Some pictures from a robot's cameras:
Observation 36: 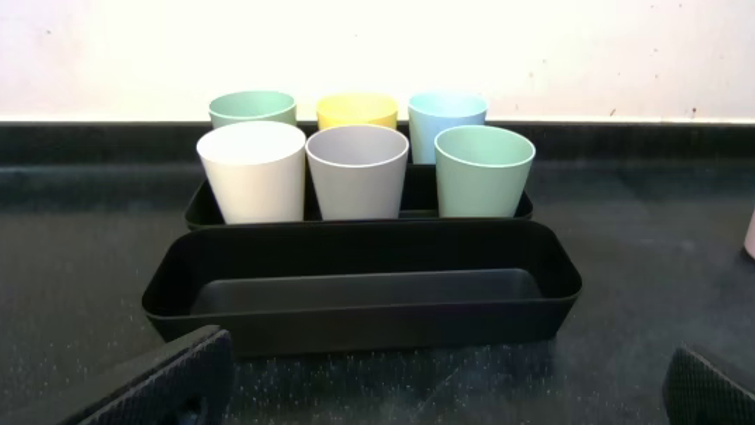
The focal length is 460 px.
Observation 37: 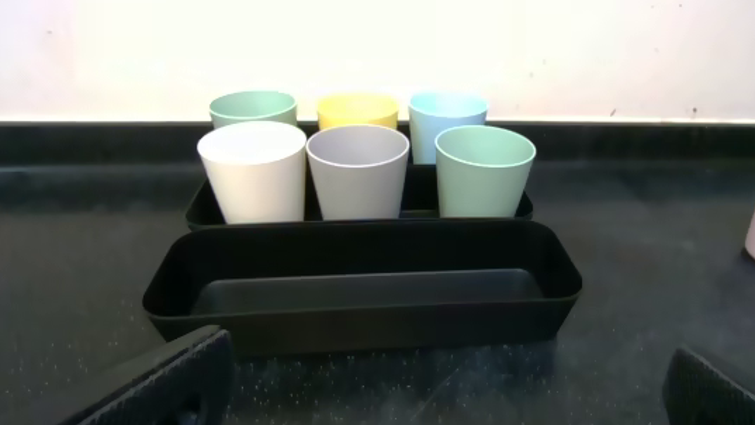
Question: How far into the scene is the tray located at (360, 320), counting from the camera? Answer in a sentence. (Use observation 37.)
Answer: The estimated depth of the tray located at (360, 320) from the camera is 25.9 centimetres.

